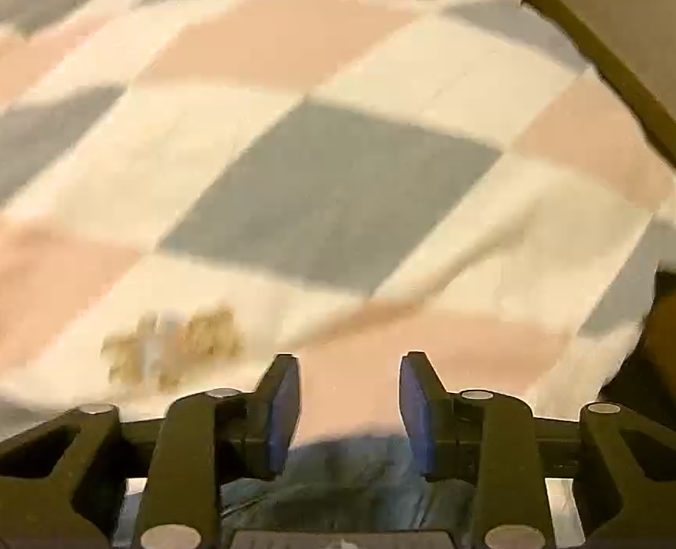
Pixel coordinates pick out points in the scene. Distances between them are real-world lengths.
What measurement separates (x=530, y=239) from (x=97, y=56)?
384mm

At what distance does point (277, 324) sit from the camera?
0.335 meters

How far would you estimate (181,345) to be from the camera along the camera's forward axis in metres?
0.327

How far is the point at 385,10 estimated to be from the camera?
416 millimetres

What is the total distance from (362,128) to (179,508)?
333 mm

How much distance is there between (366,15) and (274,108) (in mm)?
113

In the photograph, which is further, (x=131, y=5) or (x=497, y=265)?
(x=131, y=5)

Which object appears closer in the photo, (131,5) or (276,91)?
(276,91)

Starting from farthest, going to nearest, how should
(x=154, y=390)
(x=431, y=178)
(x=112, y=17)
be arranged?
(x=112, y=17)
(x=431, y=178)
(x=154, y=390)

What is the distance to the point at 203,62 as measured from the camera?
40.2 centimetres

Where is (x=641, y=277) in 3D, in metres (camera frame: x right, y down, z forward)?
(0.209, 0.004, 0.364)

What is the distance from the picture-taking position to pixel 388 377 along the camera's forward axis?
32.0 cm

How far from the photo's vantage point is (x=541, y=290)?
0.355 m

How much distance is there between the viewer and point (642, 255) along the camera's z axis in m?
0.371

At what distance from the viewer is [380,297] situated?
1.134ft

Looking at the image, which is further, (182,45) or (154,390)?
(182,45)

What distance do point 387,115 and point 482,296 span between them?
0.134 meters

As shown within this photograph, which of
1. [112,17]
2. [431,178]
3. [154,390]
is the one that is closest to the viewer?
[154,390]

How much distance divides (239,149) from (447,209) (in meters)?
0.141

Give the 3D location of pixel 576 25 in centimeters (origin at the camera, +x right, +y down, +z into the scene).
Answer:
(75.4, -78.2, 160.8)

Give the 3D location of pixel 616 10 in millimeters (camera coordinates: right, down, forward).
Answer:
(816, -765, 1434)

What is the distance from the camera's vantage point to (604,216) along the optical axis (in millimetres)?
372

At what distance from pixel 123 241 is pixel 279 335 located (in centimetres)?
12.1
